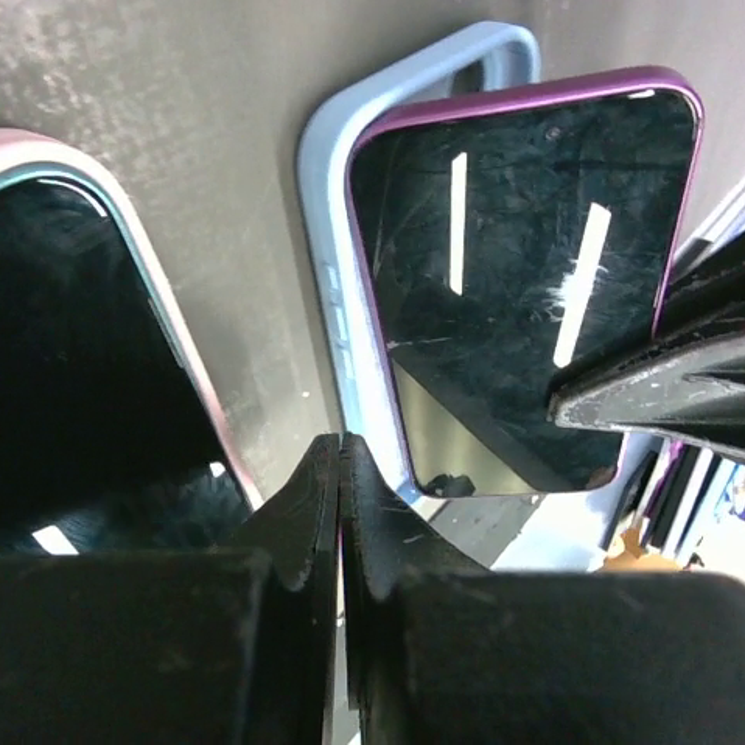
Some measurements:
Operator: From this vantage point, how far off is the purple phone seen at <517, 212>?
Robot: Roughly 133 mm from the viewpoint.
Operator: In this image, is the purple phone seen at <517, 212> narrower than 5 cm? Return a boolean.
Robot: False
